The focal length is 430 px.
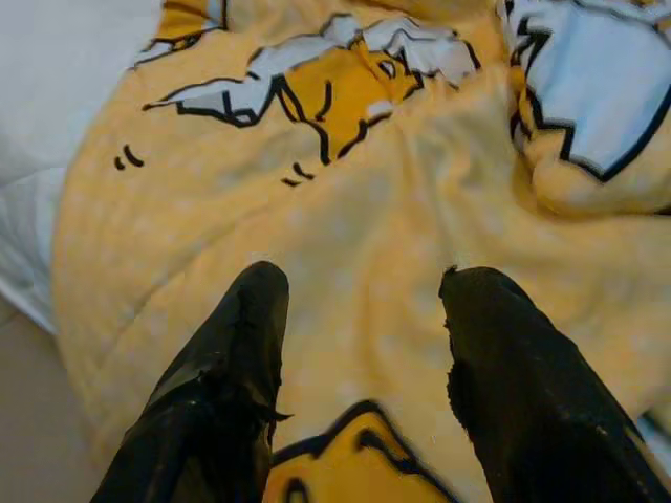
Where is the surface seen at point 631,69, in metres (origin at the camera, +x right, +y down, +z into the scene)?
(0.165, -0.099, 0.234)

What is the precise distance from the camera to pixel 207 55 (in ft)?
1.321

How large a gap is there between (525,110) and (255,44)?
0.268 meters

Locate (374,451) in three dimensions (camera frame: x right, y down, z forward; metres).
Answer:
(0.018, 0.093, 0.190)

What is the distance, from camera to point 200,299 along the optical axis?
0.235 m

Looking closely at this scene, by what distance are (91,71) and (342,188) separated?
0.365 meters

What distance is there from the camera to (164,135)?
0.312 metres

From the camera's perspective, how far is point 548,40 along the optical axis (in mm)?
245

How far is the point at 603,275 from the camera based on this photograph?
0.208 meters

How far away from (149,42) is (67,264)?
26.5 cm

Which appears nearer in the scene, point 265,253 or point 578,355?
point 578,355

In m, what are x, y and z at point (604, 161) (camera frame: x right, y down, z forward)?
(0.141, -0.044, 0.220)

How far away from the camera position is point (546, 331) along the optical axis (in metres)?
0.072

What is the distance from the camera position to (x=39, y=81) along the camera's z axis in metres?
0.441

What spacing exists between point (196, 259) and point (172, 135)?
0.114 meters

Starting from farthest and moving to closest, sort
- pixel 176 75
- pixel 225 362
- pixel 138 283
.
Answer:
pixel 176 75
pixel 138 283
pixel 225 362

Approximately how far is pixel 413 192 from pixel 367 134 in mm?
89

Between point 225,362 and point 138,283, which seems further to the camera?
point 138,283

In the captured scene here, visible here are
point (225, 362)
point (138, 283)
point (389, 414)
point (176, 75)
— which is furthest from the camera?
point (176, 75)

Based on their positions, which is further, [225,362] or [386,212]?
[386,212]

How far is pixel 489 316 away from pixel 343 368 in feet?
0.460

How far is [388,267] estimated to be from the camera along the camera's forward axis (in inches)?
8.66

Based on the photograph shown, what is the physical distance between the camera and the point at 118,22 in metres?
0.525
